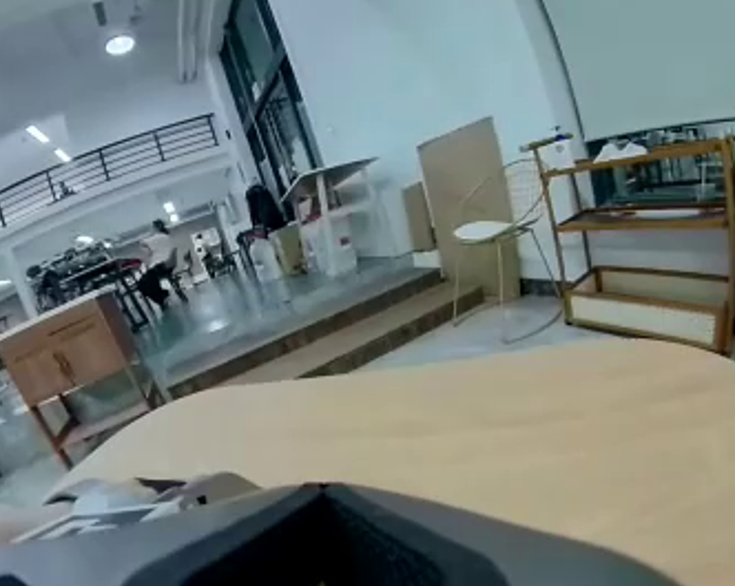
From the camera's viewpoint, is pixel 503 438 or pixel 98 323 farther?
pixel 98 323

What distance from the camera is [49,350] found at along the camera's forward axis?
3.757 ft

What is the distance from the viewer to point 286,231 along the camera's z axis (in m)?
3.304

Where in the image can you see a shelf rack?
(649, 242)

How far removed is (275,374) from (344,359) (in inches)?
13.57

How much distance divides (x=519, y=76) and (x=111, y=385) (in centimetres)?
277.4

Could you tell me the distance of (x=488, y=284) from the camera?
199.6cm

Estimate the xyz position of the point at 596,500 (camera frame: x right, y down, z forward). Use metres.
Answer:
(0.193, 0.164, 0.221)

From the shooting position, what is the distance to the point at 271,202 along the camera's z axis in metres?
5.600

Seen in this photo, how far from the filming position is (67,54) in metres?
4.054

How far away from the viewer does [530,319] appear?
5.257ft

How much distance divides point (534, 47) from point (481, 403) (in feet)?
5.619

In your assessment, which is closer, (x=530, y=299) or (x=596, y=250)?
(x=596, y=250)

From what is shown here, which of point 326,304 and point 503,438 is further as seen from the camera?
point 326,304

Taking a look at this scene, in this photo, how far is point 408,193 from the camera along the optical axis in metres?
2.416

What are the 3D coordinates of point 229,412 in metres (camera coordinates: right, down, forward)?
(-0.241, 0.211, 0.533)

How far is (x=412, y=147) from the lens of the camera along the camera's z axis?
7.433ft

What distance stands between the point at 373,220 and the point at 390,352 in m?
1.305
